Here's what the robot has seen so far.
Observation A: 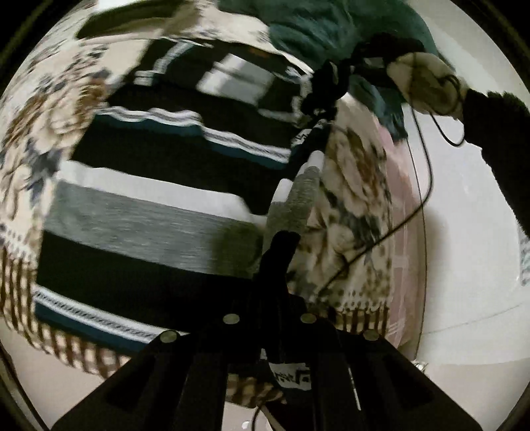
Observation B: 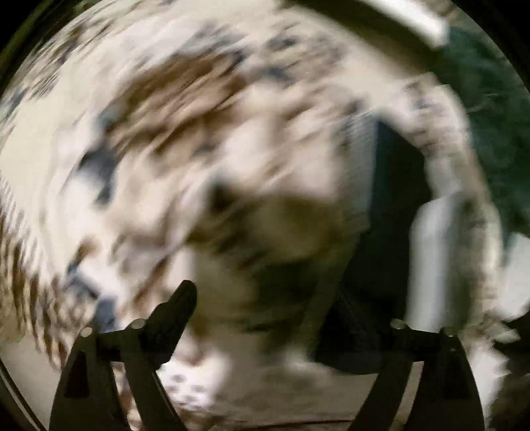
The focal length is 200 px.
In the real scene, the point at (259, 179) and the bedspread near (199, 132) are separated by 6.9 centimeters, point to point.
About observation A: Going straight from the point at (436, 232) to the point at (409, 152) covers 28.8 centimeters.
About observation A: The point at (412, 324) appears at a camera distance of 41.4 centimeters.
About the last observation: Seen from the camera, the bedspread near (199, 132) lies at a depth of 16.0 centimeters.
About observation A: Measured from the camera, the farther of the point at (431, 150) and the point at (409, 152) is the point at (409, 152).
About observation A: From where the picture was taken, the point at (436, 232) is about 44.5 centimeters away.
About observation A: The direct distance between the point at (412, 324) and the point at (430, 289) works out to 11.5 centimeters.
